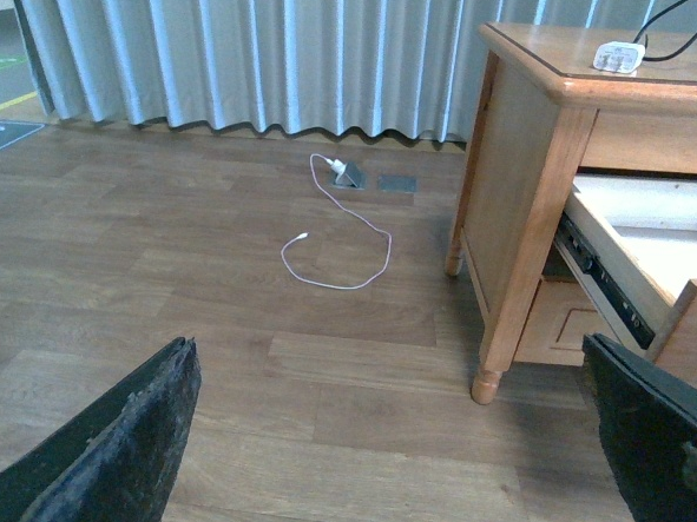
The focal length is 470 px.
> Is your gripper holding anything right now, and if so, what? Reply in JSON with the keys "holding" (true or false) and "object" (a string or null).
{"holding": false, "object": null}
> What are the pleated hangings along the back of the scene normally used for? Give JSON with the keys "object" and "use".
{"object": "curtain", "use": "covering a window or glass door to block light and give privacy"}
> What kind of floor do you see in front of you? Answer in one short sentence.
It is a brown floor with a wood-plank look.
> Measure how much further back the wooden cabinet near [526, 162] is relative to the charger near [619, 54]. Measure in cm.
10.6cm
